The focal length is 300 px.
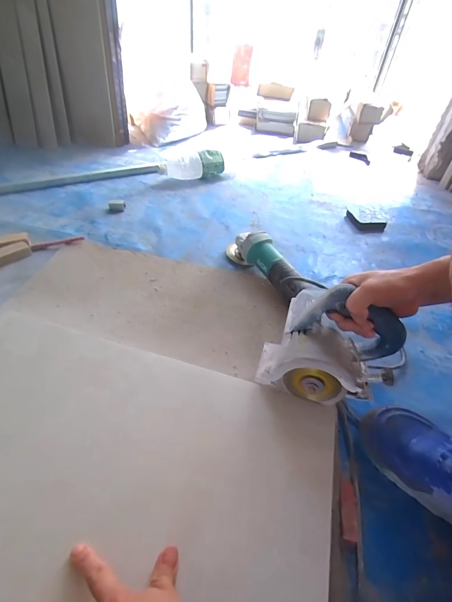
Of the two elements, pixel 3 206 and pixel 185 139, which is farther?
pixel 185 139

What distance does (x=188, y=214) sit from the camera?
96.1cm

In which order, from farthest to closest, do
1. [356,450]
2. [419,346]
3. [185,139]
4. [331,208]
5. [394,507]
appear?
[185,139] → [331,208] → [419,346] → [356,450] → [394,507]

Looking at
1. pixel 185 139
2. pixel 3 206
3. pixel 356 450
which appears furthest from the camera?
pixel 185 139

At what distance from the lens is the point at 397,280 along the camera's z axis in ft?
1.290

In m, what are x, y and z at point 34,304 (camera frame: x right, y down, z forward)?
(-0.417, 0.007, 0.662)

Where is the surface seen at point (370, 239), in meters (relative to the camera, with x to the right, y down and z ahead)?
(0.434, -0.185, 0.918)

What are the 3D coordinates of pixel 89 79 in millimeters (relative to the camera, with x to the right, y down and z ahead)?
(-527, -857, 1179)

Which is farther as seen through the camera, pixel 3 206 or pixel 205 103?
pixel 205 103

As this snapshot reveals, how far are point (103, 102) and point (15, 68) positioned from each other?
0.342 metres

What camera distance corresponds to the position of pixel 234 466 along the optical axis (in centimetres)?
43.3

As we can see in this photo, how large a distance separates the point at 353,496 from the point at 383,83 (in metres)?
2.542

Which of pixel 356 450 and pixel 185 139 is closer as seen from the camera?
pixel 356 450

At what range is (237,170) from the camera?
1.327 m

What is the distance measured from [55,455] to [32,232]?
2.099 feet

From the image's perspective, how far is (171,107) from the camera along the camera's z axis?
4.332 feet

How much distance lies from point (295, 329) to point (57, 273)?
59.4 cm

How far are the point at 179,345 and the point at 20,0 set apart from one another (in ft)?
4.419

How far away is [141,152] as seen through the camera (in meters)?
1.246

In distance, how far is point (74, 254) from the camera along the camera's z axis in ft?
2.582

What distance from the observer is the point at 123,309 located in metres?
0.666

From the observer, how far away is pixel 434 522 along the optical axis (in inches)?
16.35

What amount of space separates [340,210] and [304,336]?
737 mm
